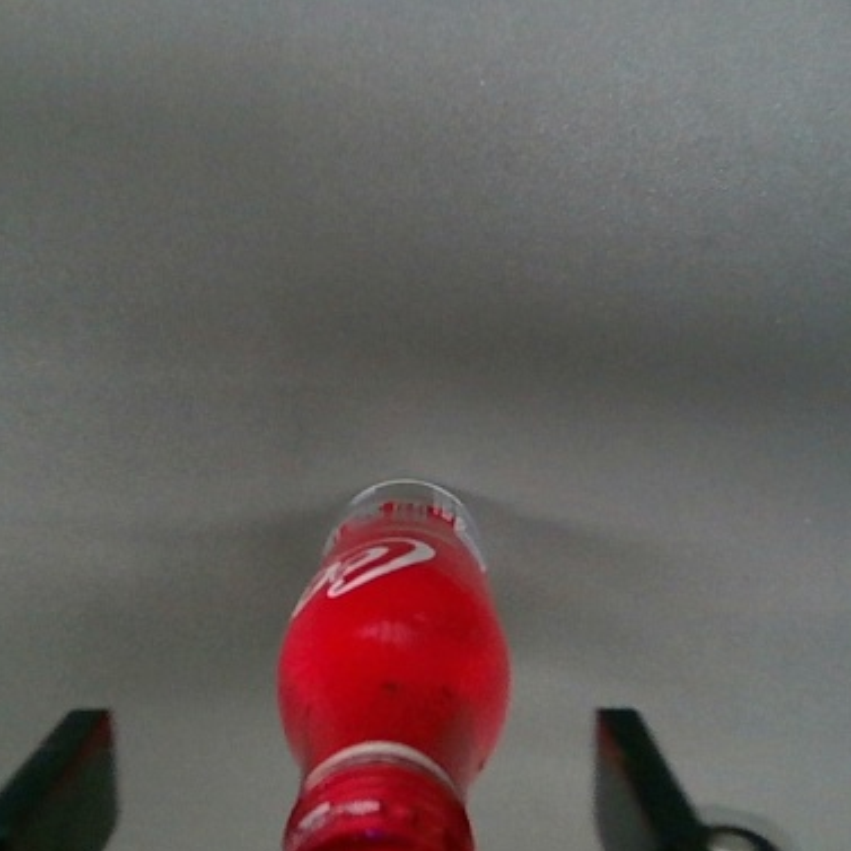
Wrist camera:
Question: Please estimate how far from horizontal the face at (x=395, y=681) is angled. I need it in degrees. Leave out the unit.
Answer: 79

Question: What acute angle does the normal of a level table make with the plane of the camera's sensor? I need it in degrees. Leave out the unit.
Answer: 84

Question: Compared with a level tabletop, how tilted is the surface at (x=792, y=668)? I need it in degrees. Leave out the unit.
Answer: 0

